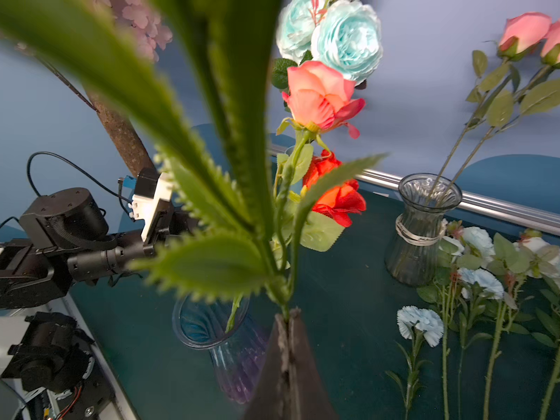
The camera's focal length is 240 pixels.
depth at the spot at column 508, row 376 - 39 centimetres
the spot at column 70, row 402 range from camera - 44 centimetres
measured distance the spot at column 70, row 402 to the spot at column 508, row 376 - 76 centimetres
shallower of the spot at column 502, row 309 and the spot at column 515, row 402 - The spot at column 515, row 402
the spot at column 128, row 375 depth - 48 centimetres
